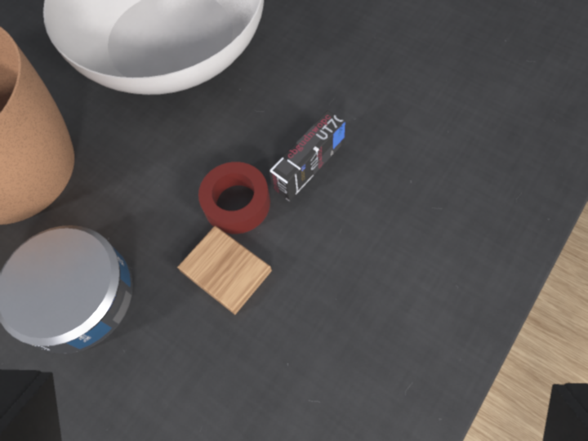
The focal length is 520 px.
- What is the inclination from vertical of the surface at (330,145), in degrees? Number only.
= 0
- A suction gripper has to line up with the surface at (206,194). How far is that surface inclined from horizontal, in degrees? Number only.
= 0
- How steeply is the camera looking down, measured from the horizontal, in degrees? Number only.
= 65
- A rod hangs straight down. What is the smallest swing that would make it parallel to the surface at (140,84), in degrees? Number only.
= 7
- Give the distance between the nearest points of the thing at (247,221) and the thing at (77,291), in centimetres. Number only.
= 6.7
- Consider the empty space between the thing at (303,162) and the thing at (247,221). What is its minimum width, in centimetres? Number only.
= 0.4
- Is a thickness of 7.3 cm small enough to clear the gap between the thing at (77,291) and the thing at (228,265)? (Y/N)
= N
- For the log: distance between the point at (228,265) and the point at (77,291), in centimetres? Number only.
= 10.1
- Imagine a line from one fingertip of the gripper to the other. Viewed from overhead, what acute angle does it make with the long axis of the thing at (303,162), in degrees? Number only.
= 51
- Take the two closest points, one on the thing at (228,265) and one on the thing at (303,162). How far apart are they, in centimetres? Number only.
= 5.2
